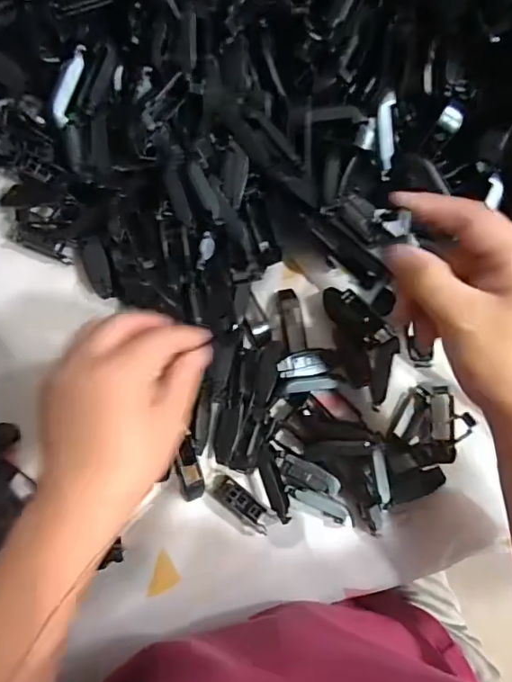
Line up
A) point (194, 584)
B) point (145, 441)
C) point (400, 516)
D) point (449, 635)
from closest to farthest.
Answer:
point (145, 441) < point (194, 584) < point (400, 516) < point (449, 635)

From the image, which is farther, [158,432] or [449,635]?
[449,635]

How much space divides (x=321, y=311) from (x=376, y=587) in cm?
20.6

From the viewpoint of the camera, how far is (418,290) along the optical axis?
0.270 meters

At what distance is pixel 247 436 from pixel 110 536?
5.45 inches

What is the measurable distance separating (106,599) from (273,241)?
28.5 cm

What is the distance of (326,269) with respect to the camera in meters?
0.401

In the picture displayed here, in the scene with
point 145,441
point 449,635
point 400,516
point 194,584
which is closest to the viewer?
point 145,441

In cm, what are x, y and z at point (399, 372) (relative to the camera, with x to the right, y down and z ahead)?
(11.1, 2.5, 40.1)

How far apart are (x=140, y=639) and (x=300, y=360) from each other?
0.220 metres

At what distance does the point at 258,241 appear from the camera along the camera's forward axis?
38.5 cm

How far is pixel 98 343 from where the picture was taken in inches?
10.30

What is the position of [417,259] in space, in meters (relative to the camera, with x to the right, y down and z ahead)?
(0.082, -0.041, 0.269)

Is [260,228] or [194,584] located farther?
[260,228]

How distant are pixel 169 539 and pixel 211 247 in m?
0.211

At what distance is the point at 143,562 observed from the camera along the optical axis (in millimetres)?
350

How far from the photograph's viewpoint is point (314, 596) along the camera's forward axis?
354 millimetres

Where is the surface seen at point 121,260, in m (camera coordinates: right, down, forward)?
(-0.097, -0.058, 0.372)

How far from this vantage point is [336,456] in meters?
0.370

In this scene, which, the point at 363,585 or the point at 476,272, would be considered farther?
the point at 363,585

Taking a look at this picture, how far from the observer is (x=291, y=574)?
0.358 meters

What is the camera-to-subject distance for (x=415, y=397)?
395 millimetres

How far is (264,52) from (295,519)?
0.323m
